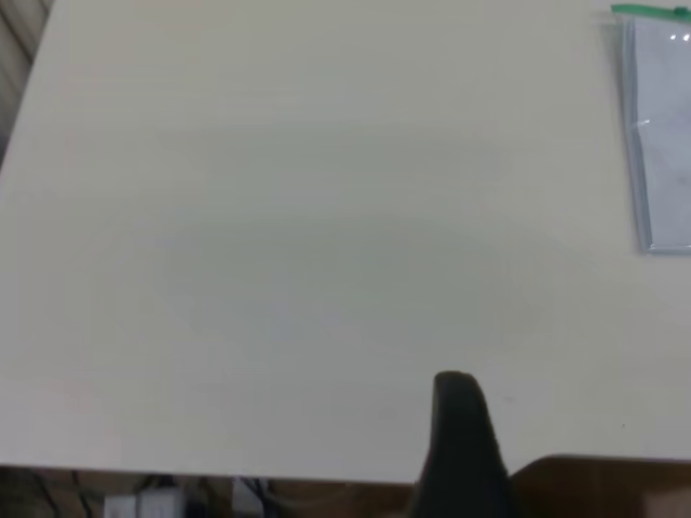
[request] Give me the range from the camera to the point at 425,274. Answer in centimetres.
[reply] approx. 51.3 cm
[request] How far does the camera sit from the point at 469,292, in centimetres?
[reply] approx. 50.6 cm
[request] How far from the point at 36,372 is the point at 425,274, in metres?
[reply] approx. 0.296 m
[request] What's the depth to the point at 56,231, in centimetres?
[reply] approx. 52.9 cm
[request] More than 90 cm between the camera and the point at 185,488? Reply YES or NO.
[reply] YES
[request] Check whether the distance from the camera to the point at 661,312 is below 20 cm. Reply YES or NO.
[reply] NO
